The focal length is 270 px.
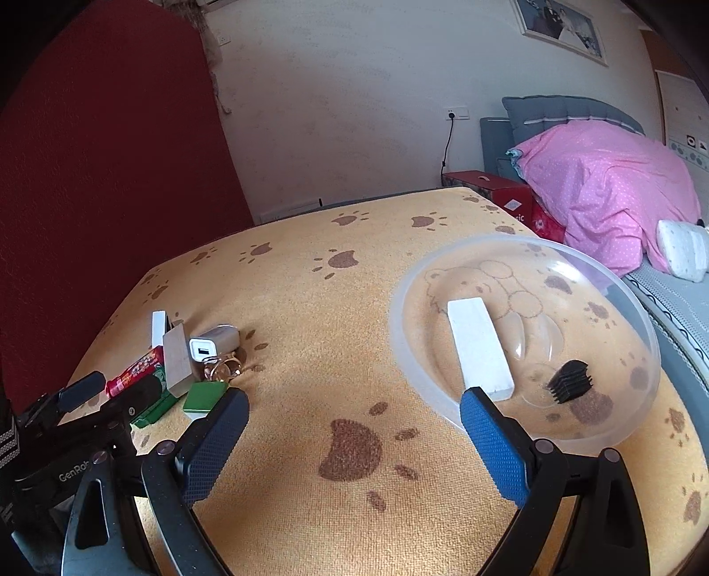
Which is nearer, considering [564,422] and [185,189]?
[564,422]

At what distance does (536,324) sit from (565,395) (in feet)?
0.26

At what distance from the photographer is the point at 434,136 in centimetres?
135.5

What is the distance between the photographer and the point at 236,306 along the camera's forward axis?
30.2 cm

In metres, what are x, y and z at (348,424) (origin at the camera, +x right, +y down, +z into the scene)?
(-0.005, 0.073, 0.168)

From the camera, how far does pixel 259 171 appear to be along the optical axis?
1.42m

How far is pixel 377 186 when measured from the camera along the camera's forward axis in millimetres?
1536

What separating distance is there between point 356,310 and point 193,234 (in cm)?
88.6

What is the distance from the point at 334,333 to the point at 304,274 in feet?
0.39

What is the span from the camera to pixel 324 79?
3.678ft

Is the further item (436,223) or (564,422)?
(436,223)

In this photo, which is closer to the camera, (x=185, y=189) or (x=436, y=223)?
(x=436, y=223)

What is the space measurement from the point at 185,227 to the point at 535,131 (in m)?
1.84

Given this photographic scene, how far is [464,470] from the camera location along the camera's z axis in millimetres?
128

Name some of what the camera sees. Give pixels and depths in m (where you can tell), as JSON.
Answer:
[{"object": "clear bowl", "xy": [400, 328]}, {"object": "black ribbed cap", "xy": [571, 379], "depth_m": 0.130}, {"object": "orange paw-print cloth", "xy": [337, 301], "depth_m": 0.270}, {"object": "red box", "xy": [491, 195]}, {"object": "white block", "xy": [478, 348], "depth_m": 0.173}, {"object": "pink quilt", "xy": [606, 186]}]

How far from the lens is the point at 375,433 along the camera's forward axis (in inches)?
6.25

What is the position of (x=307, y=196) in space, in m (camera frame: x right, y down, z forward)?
(-0.300, -0.711, 1.550)

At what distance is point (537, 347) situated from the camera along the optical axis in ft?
0.58
